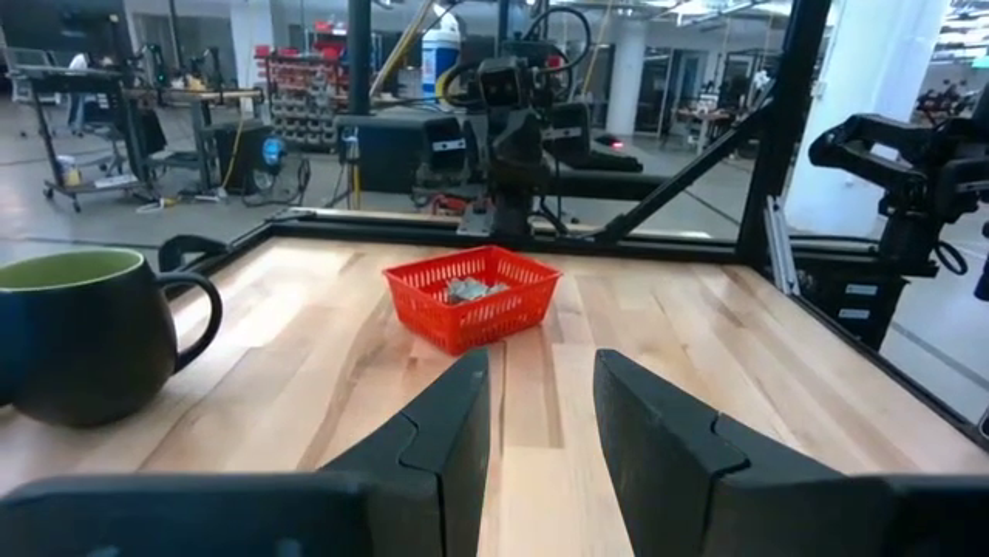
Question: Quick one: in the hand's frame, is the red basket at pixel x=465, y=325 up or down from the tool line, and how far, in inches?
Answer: down by 5.0in

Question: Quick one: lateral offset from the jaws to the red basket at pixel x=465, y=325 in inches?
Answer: left by 1.6in

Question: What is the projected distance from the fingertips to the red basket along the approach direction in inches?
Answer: 11.7in

